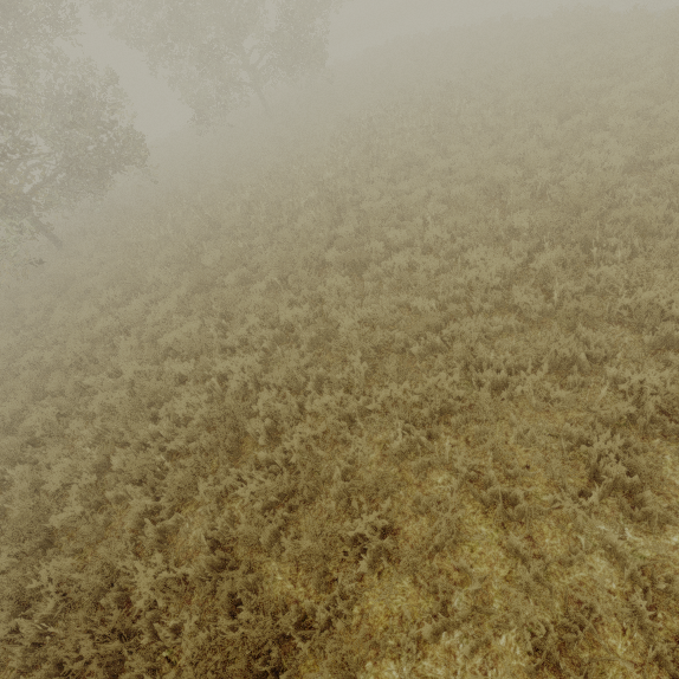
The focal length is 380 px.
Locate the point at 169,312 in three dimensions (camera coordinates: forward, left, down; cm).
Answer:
(900, 401, -64)

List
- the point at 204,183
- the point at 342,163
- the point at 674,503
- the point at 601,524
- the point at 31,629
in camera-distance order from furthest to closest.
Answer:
1. the point at 204,183
2. the point at 342,163
3. the point at 31,629
4. the point at 674,503
5. the point at 601,524

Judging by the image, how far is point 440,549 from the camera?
401 cm

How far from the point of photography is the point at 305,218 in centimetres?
1007

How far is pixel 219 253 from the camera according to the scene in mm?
10595

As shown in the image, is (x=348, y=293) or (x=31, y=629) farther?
(x=348, y=293)

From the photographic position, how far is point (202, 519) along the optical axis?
527cm

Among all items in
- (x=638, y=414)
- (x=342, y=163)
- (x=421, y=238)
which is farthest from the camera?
(x=342, y=163)

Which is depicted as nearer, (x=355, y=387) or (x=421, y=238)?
(x=355, y=387)

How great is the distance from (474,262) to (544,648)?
5.44 metres

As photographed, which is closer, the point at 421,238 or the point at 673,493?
the point at 673,493

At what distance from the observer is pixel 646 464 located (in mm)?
3732

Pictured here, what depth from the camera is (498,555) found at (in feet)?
12.6

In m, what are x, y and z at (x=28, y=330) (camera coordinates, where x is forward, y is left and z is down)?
(11.20, 9.11, -0.27)

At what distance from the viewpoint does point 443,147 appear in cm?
1180

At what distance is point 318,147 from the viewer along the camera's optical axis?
15.1 m

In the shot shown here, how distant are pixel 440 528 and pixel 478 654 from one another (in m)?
1.04

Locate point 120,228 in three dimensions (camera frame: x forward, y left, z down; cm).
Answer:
(1499, 863, -436)

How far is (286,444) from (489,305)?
3.84 m

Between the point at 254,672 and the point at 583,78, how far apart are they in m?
14.5

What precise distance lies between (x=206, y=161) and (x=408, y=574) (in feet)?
68.2

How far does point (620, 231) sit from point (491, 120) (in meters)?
6.40

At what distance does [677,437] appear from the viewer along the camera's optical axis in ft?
13.3
